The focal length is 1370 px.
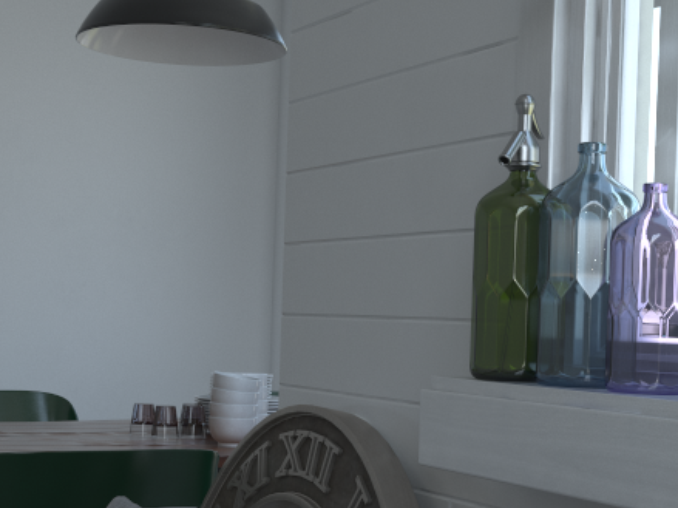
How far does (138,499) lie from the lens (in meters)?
3.14

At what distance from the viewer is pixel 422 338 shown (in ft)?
7.78

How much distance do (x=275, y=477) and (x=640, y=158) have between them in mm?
1087

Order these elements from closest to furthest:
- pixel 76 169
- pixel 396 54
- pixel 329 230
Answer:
pixel 396 54 → pixel 329 230 → pixel 76 169

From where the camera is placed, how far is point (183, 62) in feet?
15.3

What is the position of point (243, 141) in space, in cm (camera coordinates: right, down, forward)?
(-59, -69, 857)

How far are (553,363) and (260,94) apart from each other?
2.50 meters

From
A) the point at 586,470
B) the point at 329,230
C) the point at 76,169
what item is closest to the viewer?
the point at 586,470

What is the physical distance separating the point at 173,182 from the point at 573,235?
95.2 inches

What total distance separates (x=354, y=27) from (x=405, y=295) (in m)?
0.56

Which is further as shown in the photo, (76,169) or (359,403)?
(76,169)

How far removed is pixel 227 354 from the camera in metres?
8.48

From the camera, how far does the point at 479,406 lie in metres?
1.90

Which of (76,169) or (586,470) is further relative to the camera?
(76,169)

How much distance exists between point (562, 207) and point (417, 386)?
6.22m

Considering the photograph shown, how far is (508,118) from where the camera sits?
2.17 m

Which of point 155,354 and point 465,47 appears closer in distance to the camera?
point 465,47

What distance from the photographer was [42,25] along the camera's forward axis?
8025 mm

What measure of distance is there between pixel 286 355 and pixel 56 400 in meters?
2.61

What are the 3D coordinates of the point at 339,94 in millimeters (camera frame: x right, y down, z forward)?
(1, -310, 2705)

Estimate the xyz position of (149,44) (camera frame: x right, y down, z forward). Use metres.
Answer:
(-0.62, -0.69, 4.59)

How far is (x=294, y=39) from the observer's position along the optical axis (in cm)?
290

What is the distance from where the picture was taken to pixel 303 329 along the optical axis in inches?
110
